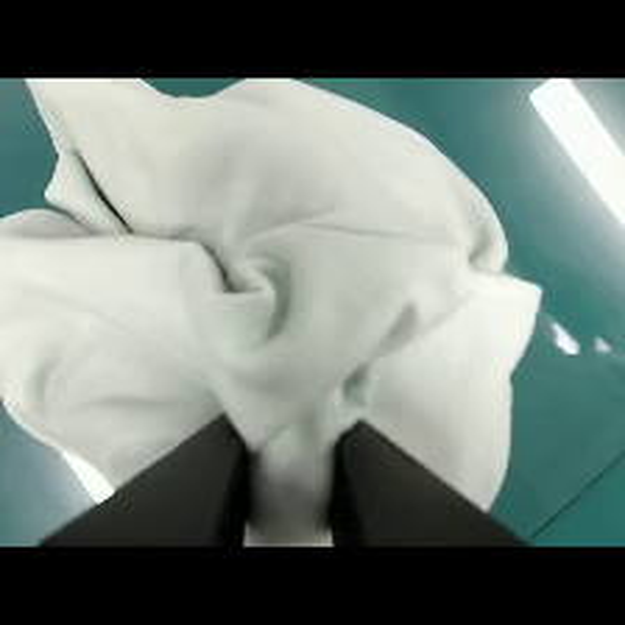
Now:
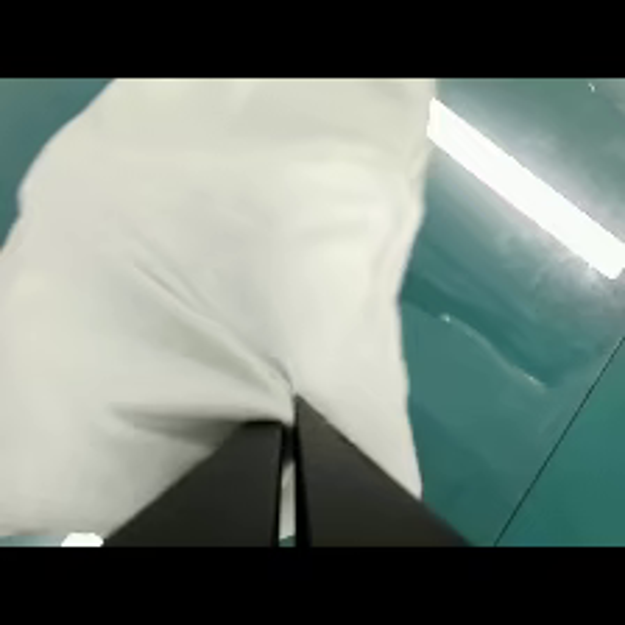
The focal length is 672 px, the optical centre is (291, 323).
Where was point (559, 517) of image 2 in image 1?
[613, 526]
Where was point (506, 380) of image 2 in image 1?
[595, 368]
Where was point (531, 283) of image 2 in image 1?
out of view
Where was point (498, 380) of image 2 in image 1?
[586, 366]
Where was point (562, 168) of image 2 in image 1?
out of view
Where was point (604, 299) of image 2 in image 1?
out of view
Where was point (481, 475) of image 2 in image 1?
[540, 460]
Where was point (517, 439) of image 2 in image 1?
[590, 433]
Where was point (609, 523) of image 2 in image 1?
out of view
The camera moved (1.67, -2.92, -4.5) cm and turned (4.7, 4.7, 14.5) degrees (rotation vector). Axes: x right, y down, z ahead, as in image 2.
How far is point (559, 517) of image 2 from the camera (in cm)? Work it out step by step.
Same point in image 1: (613, 526)
Lens distortion: small
Corrected for the turn = (613, 526) rotated by (-4.7, -4.7, -14.5) degrees = (601, 498)
Parallax in x = 601 − 559 = 42 px
Pixels from centre = 601 − 291 = 310 px
Depth = (focal length × move right − pixels from centre × move ahead) / parallax = (672 × 1.67 − 310 × (-4.5)) / 42 = (1122.24 − (-1395)) / 42 = 2517.24 / 42 = 59.9 cm
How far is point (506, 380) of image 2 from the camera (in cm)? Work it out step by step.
Same point in image 1: (595, 368)
Lens distortion: small
Corrected for the turn = (595, 368) rotated by (-4.7, -4.7, -14.5) degrees = (541, 352)
Parallax in x = 541 − 506 = 35 px
Pixels from centre = 541 − 291 = 250 px
Depth = (focal length × move right − pixels from centre × move ahead) / parallax = (672 × 1.67 − 250 × (-4.5)) / 35 = (1122.24 − (-1125)) / 35 = 2247.24 / 35 = 64.2 cm
